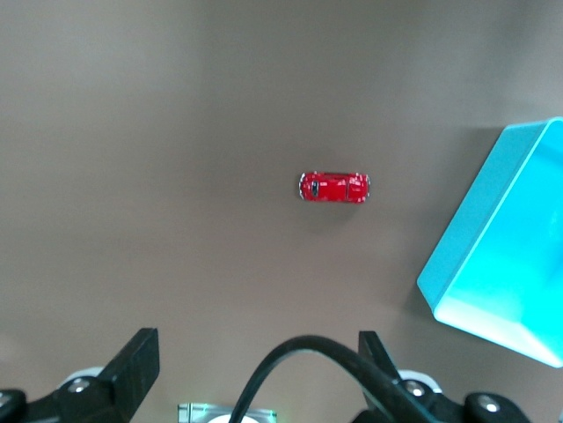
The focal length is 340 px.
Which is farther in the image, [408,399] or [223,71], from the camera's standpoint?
[223,71]

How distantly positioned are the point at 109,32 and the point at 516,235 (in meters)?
0.652

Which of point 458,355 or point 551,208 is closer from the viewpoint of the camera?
point 551,208

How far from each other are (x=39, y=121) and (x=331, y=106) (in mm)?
417

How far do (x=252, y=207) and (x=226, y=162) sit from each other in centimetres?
7.8

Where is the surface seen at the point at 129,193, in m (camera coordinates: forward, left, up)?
(0.515, 0.234, 0.029)

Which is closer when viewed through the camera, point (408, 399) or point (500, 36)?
point (408, 399)

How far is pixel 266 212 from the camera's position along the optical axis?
52.2cm

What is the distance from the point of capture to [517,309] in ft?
1.805

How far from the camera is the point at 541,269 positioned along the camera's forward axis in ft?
1.751

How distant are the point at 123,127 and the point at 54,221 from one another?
0.633 feet

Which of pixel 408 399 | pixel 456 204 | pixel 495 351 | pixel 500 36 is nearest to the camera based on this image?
pixel 408 399

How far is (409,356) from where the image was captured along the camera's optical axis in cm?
60.1

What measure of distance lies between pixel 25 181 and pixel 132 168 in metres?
0.166

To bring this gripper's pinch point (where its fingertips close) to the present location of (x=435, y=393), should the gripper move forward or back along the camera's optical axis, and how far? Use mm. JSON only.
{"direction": "back", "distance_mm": 59}

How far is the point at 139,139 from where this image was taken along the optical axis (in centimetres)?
49.1

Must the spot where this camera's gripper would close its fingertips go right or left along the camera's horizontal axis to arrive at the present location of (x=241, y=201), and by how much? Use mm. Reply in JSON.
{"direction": "left", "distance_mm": 53}

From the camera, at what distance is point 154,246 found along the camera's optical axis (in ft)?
1.774

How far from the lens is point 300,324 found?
582mm

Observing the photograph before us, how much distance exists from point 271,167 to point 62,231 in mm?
348

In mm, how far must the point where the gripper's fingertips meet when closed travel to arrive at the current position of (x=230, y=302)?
425

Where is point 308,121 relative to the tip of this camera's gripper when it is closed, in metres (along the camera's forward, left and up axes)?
(0.315, -0.045, 0.189)

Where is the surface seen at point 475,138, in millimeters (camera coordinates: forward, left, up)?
(487, -276, 107)

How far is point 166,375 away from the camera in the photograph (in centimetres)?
62.1

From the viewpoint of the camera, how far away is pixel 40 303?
576 millimetres

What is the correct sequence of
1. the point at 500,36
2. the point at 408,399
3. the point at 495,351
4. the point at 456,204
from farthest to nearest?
the point at 495,351
the point at 456,204
the point at 500,36
the point at 408,399

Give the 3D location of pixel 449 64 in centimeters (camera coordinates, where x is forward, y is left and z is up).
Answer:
(45.6, -22.4, 20.0)
